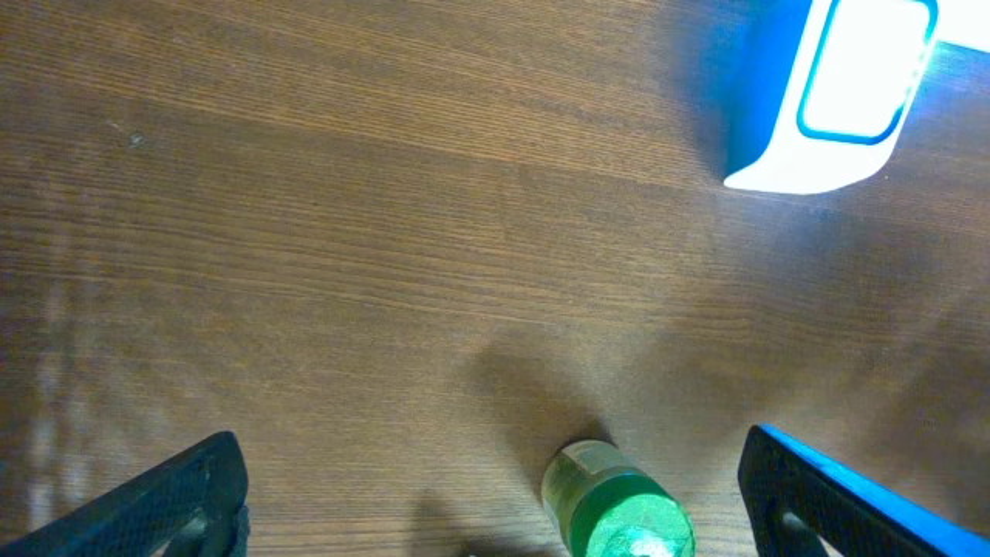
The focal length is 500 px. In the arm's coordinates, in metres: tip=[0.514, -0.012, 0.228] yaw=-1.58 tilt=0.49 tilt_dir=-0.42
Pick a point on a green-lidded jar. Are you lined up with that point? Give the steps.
Green-lidded jar: at (616, 517)
Going straight down, the gripper lands at: (421, 326)
Gap right in the image: about 0.100 m
Gap up in the image: about -0.097 m
Image right, in the arm's axes = (cos(yaw), sin(yaw)) = (cos(-1.58), sin(-1.58)) = (-0.009, -1.000)
Image up, in the arm's axes = (-sin(yaw), cos(yaw)) = (1.000, -0.009)
Move = gap right * image right + gap up * image up = 0.100 * (-0.009, -1.000) + (-0.097) * (1.000, -0.009) = (-0.098, -0.099) m
Goal = tip + move = (0.514, -0.012) + (-0.098, -0.099) = (0.416, -0.111) m
Distance to move = sqrt((-0.098)^2 + (-0.099)^2) = 0.139 m
Lined up (within 0.02 m)? 0.139 >= 0.02, so no
